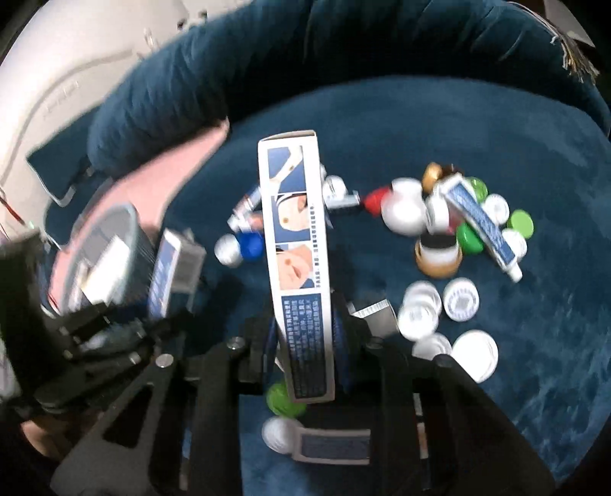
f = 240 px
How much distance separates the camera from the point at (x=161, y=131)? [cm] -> About 48.2 cm.
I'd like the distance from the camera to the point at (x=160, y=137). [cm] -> About 50.3 cm.
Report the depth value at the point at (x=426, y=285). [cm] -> About 16.5 cm.
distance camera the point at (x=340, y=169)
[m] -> About 0.289 m.
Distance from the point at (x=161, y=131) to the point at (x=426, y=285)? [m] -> About 0.652 m.
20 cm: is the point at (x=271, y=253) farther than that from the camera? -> No.
